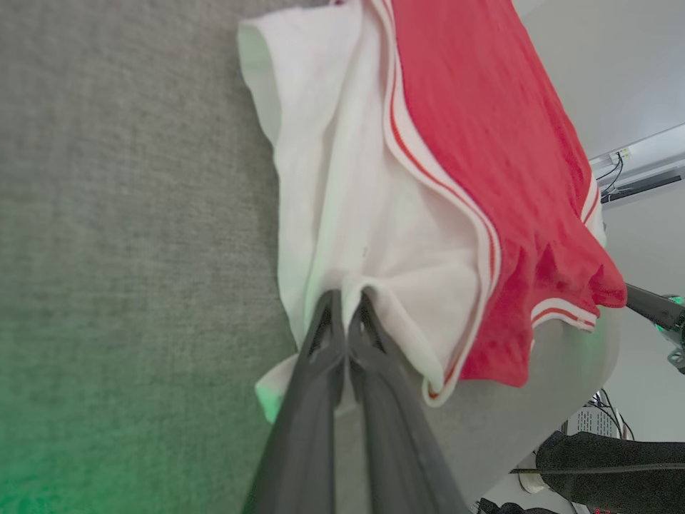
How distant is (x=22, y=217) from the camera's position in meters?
0.067

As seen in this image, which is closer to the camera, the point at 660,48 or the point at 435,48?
the point at 435,48

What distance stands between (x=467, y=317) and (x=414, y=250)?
1.33 inches

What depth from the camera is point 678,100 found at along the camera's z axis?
0.878 m

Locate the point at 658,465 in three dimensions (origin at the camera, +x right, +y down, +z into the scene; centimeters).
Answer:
(59.0, 39.0, 62.7)

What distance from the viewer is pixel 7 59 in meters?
0.067

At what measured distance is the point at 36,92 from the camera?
0.070m

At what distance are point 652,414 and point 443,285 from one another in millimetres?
1333

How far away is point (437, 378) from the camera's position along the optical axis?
124mm

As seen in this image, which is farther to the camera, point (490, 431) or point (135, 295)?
point (490, 431)

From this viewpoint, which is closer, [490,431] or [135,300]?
[135,300]

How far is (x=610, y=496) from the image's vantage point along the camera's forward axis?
0.649 m

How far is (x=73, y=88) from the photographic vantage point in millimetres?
74

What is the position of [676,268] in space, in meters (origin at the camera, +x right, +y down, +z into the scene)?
(1.024, 0.035, 1.029)

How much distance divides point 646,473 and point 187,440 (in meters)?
0.885

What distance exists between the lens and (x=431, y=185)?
0.438 ft

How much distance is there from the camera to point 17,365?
0.215 feet

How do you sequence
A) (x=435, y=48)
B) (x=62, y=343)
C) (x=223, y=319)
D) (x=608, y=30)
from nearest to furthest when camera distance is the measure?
1. (x=62, y=343)
2. (x=223, y=319)
3. (x=435, y=48)
4. (x=608, y=30)

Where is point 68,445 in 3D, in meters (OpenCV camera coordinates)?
(-0.055, 0.038, 0.069)

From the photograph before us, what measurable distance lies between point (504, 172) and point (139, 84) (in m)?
0.168

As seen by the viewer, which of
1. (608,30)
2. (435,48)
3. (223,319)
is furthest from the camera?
(608,30)

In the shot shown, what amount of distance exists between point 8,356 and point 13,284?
1.4 cm

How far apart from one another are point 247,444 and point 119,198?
0.226 feet
